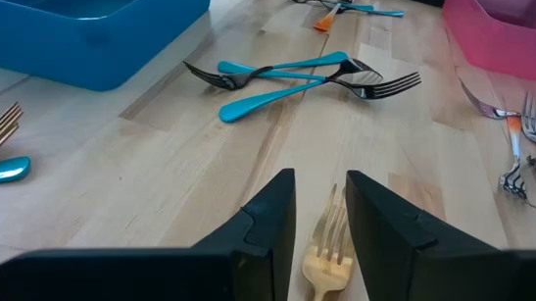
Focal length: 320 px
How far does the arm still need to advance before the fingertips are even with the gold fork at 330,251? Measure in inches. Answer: approximately 2.3 inches
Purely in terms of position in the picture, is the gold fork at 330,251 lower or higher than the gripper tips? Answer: lower
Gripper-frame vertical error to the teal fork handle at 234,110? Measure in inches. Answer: 0.9 inches down
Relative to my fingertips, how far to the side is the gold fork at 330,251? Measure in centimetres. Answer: 1.3 centimetres to the right
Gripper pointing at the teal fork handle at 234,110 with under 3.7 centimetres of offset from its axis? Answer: no
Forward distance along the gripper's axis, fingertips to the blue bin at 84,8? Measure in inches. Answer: approximately 12.2 inches
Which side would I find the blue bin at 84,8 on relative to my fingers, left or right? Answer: left
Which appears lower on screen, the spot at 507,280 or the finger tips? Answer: the spot at 507,280
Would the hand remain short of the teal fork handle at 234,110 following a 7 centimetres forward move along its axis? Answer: yes
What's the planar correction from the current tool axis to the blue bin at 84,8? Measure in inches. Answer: 10.4 inches to the left; 2.4 inches up
